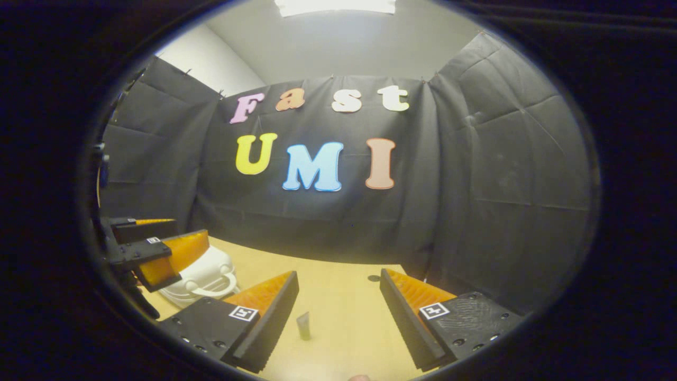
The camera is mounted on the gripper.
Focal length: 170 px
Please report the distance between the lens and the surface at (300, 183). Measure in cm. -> 93.3
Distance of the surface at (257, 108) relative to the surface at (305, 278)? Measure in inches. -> 50.2
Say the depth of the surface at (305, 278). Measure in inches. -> 21.4
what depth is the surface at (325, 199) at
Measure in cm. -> 91.1
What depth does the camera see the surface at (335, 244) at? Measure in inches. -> 34.9
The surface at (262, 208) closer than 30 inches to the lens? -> No.
